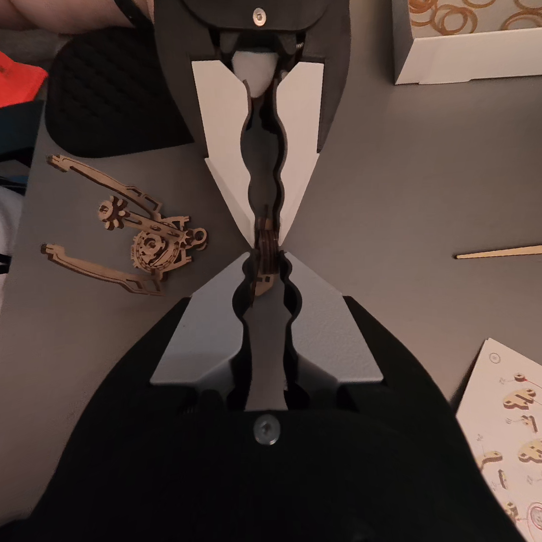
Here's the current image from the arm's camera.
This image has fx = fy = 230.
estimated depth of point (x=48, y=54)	1.26 m
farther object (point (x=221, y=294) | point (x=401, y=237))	point (x=401, y=237)
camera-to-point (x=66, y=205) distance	0.21 m
